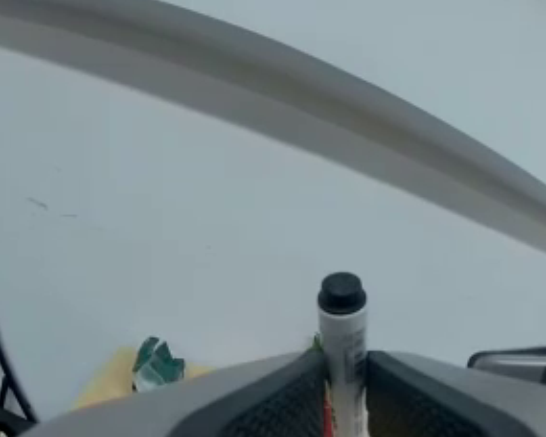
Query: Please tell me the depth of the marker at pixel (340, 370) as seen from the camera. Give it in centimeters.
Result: Around 10.4 cm.
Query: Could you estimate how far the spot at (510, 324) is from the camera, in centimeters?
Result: About 79.8 cm from the camera.
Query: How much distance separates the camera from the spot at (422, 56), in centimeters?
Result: Depth: 58.1 cm.
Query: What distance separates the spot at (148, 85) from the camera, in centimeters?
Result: I'd estimate 69.6 cm.
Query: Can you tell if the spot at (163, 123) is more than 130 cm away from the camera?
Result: no
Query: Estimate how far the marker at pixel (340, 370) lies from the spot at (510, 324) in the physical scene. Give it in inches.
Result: About 44.6 in apart.
